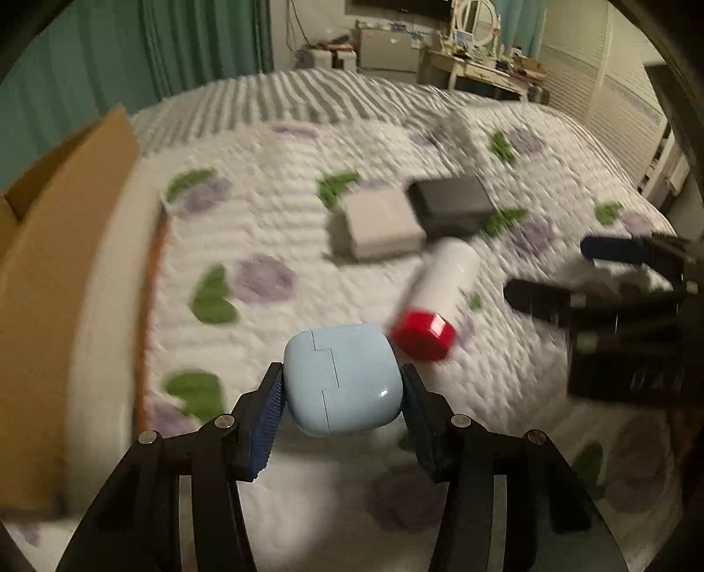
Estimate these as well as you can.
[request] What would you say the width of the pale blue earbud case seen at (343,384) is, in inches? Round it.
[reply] 2 in
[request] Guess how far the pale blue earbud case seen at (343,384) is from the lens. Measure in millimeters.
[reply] 97 mm
